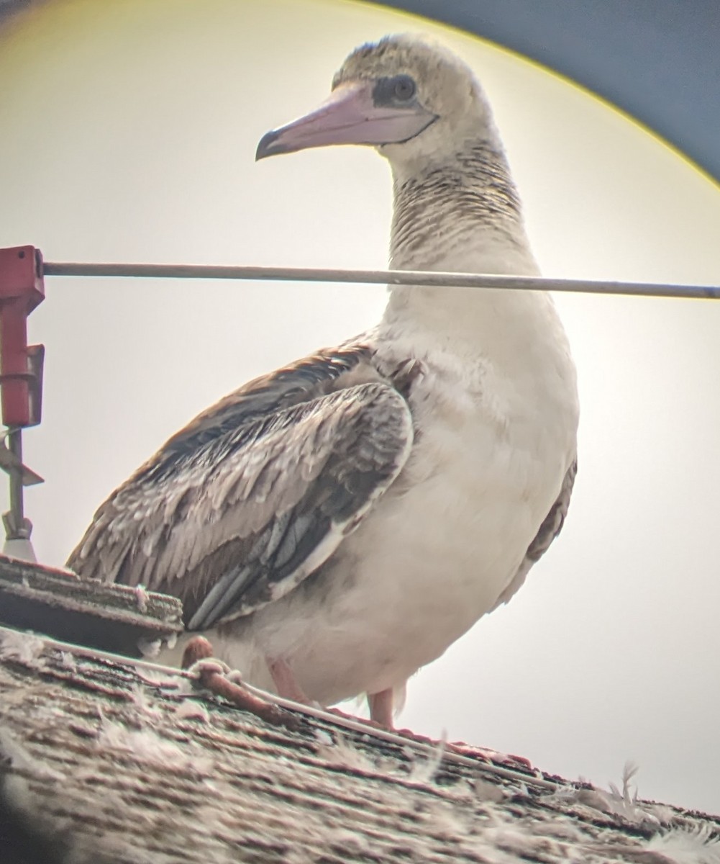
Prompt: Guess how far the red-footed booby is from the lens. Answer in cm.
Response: 104.5 centimetres.

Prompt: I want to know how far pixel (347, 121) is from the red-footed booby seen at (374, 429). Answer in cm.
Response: 23.5 centimetres.

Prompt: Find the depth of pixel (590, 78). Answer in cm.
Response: 120.1 centimetres.

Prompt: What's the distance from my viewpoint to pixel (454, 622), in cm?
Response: 107.8 centimetres.

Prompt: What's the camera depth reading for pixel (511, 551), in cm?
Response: 108.1 centimetres.

